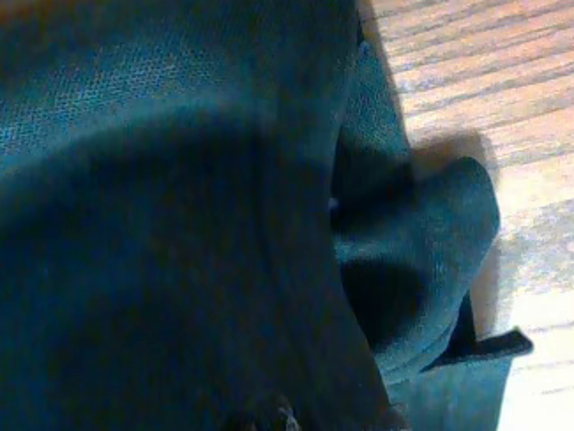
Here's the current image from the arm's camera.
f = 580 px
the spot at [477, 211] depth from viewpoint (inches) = 6.0
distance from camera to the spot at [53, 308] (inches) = 6.1
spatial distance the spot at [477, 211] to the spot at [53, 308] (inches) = 4.6
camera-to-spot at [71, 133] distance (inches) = 5.3
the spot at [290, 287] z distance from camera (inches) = 5.6
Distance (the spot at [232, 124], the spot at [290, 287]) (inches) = 1.7
